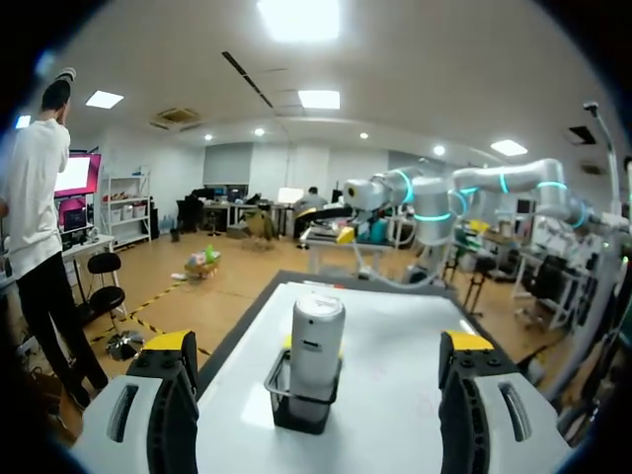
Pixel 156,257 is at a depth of 271.5 centimetres.
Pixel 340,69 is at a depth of 181.6 centimetres.
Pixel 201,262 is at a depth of 222.8 centimetres.
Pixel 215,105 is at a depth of 264.6 centimetres.
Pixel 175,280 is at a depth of 209.8 centimetres.
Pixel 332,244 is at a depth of 151.6 centimetres.
